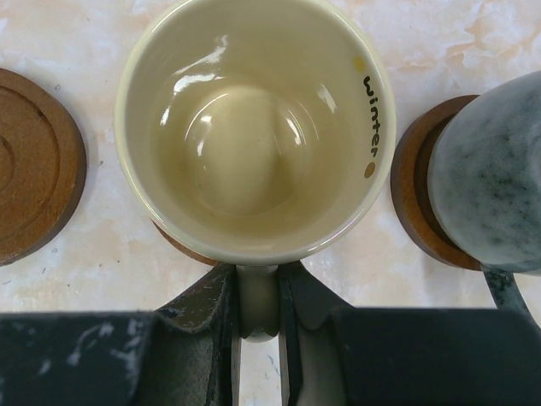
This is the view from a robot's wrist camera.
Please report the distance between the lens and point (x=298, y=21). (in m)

~0.111 meters

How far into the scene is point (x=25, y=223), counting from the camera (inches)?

~6.9 inches

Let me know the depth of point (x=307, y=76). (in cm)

~12.9 centimeters

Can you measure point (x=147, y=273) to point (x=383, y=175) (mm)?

~144 millimeters

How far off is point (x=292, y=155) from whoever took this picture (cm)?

~14.7 centimeters

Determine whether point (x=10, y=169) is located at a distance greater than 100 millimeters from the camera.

Yes

